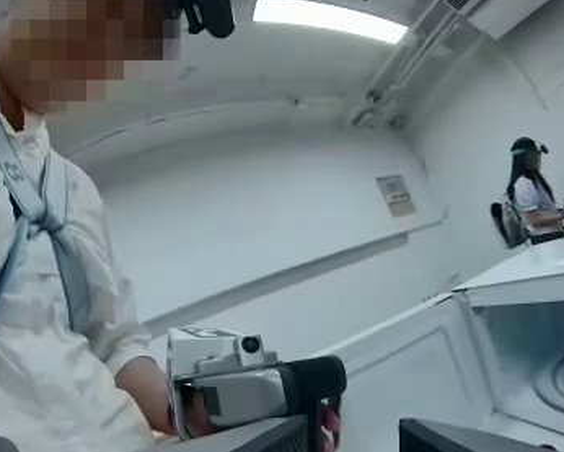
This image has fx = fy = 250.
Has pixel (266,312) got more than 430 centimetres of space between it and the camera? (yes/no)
No.
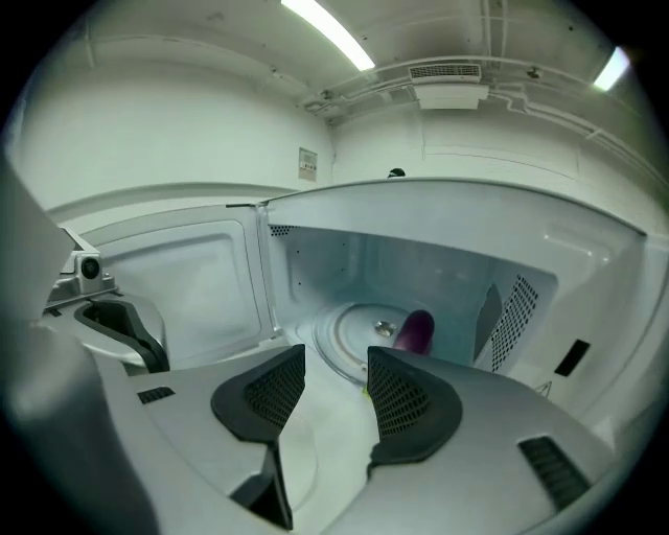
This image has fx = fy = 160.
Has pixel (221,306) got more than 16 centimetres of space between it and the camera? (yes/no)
Yes.
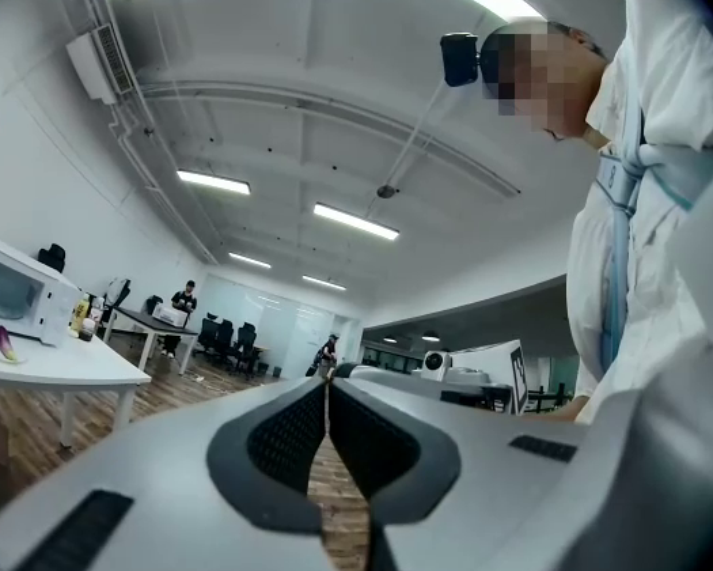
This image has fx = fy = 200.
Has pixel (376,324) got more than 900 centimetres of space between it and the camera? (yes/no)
No.
